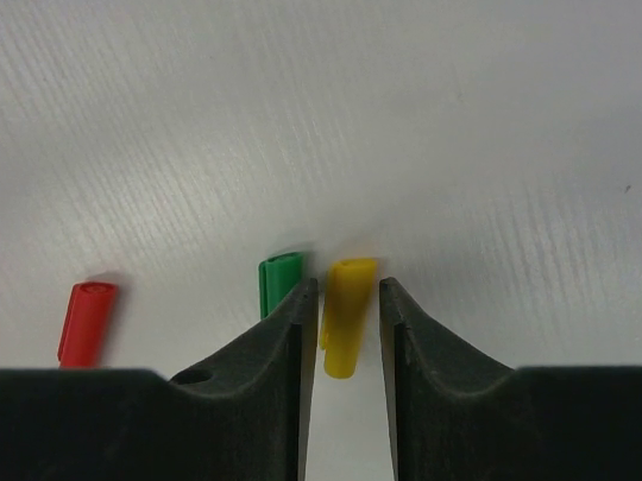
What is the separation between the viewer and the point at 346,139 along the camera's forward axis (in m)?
0.143

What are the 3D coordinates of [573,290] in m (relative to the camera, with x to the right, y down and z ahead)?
(0.085, 0.017, 0.151)

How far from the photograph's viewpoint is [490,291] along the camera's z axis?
6.02 inches

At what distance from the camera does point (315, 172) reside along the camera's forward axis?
14.6 centimetres

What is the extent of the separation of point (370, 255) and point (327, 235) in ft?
0.051

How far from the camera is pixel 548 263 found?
14.9cm

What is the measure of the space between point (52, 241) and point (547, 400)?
165 millimetres

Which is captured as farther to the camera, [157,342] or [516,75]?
[157,342]

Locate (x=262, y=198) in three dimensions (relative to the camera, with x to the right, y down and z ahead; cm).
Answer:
(-1.8, -1.3, 15.0)

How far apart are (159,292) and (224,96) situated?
0.069 meters

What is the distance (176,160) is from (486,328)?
4.57 inches

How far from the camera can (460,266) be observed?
15.1 cm

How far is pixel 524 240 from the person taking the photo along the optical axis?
14.7 cm

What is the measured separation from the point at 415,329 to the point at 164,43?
0.358 feet

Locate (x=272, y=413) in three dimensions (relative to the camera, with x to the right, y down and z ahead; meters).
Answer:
(-0.007, 0.026, 0.069)

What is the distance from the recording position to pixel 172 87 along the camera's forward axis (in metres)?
0.142

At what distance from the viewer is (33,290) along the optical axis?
16.5 cm

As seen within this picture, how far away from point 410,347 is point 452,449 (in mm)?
34

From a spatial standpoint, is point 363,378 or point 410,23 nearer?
point 410,23

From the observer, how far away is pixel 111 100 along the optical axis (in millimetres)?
145

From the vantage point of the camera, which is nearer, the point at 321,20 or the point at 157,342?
the point at 321,20
